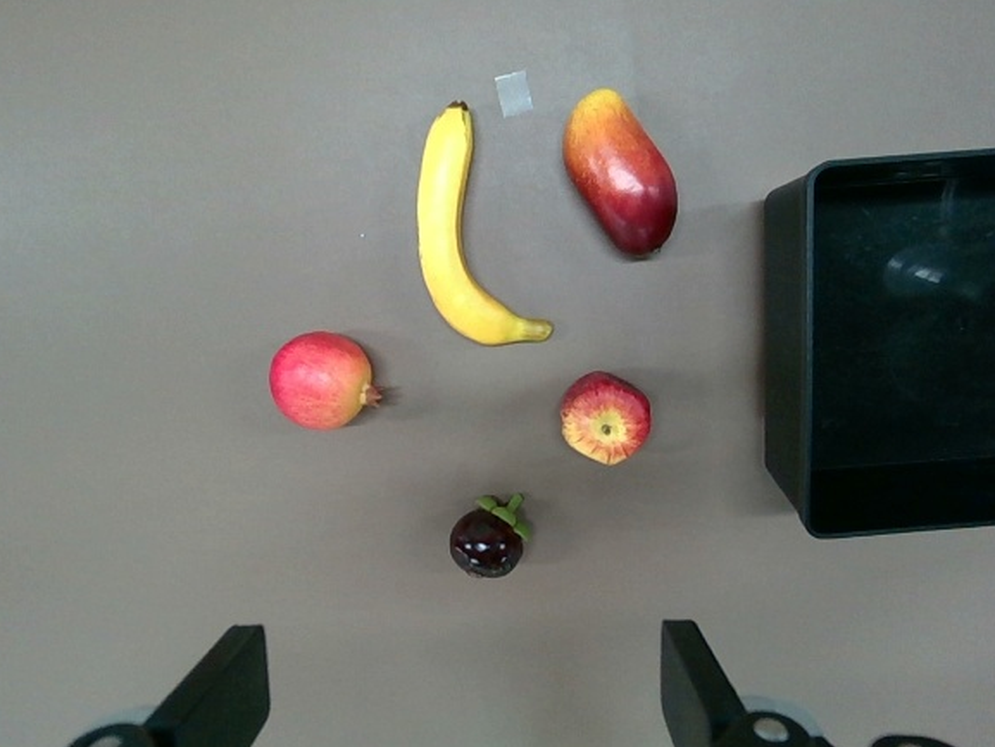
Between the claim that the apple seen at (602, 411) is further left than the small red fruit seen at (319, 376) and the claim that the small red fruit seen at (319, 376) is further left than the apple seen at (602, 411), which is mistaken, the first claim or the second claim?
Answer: The first claim
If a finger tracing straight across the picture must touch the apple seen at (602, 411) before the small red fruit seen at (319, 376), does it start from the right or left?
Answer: Right
